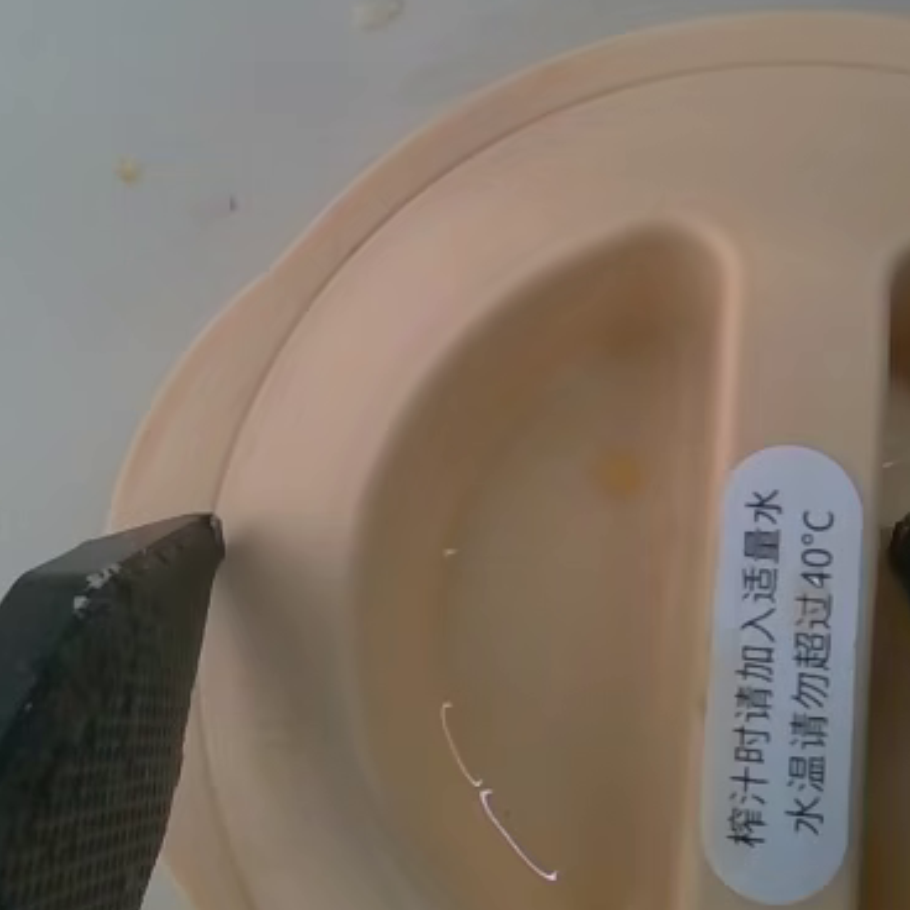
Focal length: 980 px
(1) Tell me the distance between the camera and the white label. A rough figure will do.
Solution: 3 in
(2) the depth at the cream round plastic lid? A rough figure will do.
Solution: 4 in
